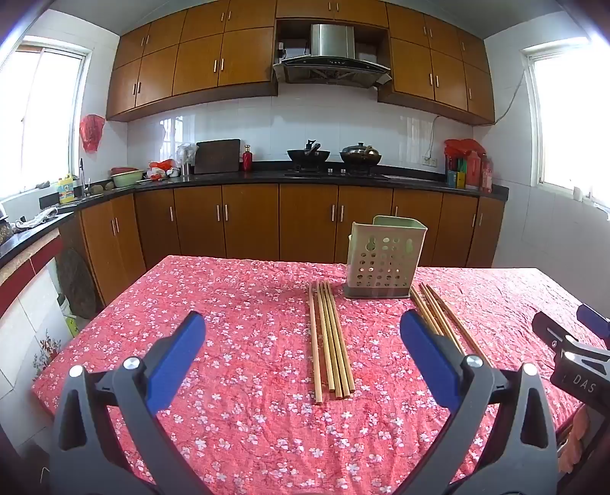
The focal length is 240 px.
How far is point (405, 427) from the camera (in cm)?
17.5
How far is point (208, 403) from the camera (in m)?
0.201
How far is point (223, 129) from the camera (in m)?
1.800
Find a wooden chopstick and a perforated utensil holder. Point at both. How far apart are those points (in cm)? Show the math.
Wooden chopstick: pixel (312, 310), depth ≈ 37.8 cm
Perforated utensil holder: pixel (384, 251), depth ≈ 38.3 cm
Gap across the image ≈ 15.6 cm
Depth gap = 38.3 - 37.8 = 0.5 cm
Total distance = √(gap across the image² + depth gap²) = √(15.6² + 0.5²) = 15.6 cm
